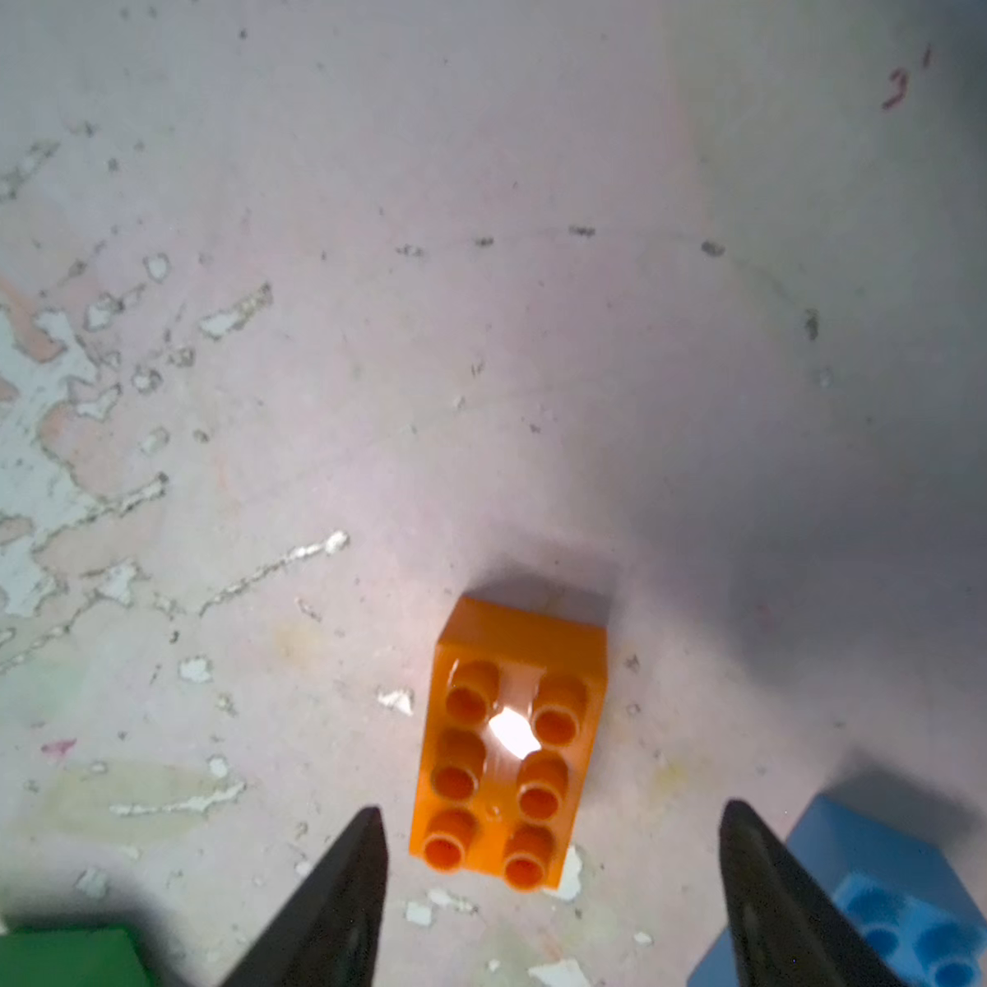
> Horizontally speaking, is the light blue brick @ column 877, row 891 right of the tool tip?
Yes
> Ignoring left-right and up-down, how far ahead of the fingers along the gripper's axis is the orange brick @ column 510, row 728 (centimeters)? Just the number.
1.4
